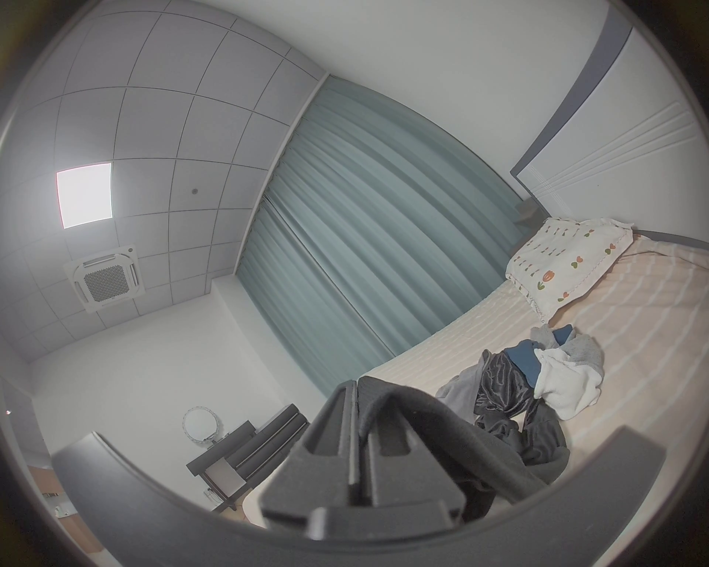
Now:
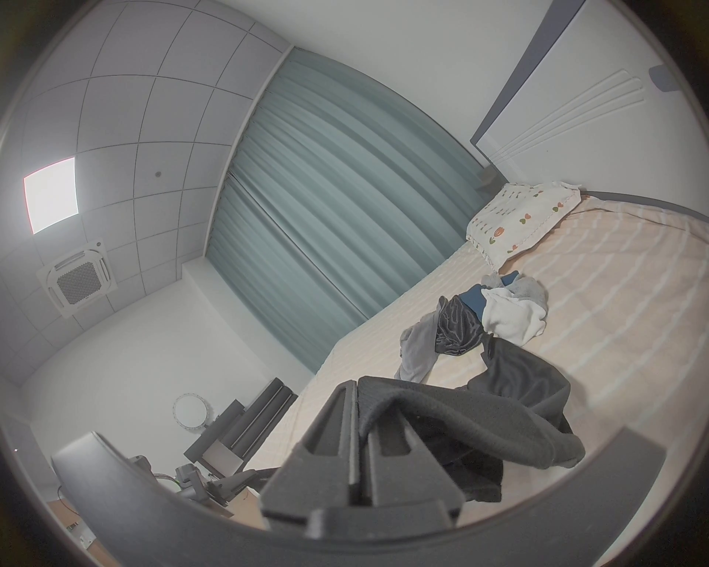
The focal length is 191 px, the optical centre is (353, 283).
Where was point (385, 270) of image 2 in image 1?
[416, 305]
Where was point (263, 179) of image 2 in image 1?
[296, 205]
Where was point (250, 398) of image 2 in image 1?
[263, 421]
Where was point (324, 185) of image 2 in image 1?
[358, 214]
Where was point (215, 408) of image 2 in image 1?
[226, 425]
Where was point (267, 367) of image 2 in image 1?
[284, 392]
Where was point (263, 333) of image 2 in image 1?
[284, 356]
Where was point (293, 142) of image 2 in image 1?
[328, 170]
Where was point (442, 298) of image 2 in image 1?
[486, 352]
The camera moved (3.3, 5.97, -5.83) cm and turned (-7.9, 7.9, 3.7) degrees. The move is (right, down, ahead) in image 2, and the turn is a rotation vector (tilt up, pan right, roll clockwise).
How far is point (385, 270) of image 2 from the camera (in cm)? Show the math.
In image 1: (416, 305)
Lens distortion: small
Without the rotation = (416, 305) rotated by (7.9, -7.9, -3.7) degrees = (388, 275)
Parallax in y = 275 - 270 = 5 px, too small to triangulate
Depth by eye: about 173.9 cm
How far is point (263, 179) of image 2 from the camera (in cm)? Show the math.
In image 1: (296, 205)
Lens distortion: too large to triangulate
Depth by eye: about 183.3 cm
